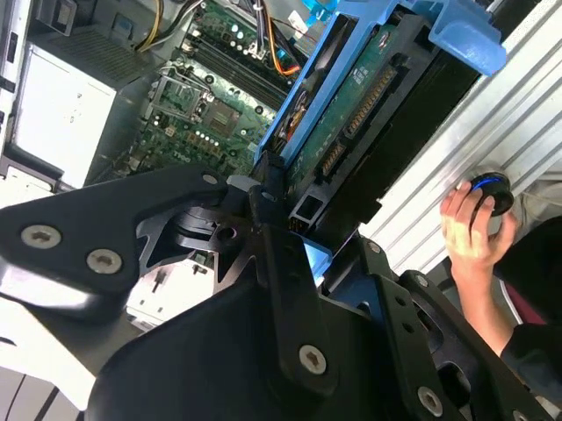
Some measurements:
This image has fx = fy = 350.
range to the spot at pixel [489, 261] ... 54.2 cm
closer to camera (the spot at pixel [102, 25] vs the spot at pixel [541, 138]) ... the spot at pixel [102, 25]
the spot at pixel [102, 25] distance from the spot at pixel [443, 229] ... 56.1 cm
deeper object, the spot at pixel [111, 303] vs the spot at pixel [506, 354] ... the spot at pixel [506, 354]
